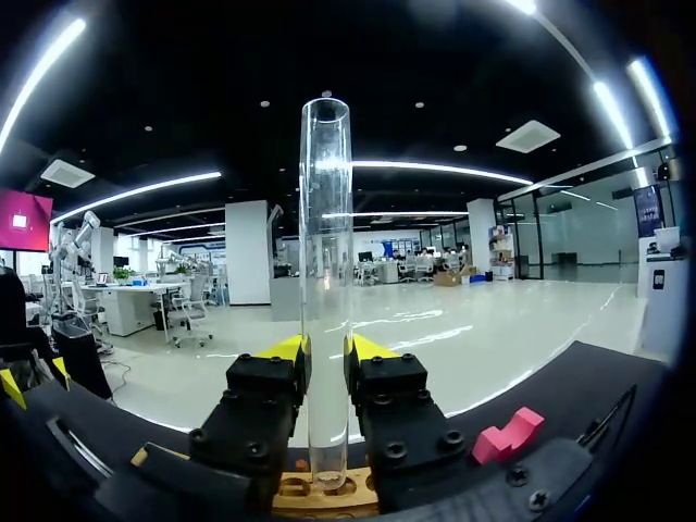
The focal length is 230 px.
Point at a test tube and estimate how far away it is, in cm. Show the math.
Location: (324, 273)
Edge pixels: (301, 294), (350, 294)
Size in the image = 350 − 301 = 49 px
Real size ≈ 2.0 cm
Distance from the camera = focal length × real size ÷ size in the image = 230 × 2.0 ÷ 49 = 9.4 cm
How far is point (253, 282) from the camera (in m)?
4.819
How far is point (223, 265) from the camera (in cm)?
506.6
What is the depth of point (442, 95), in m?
2.011
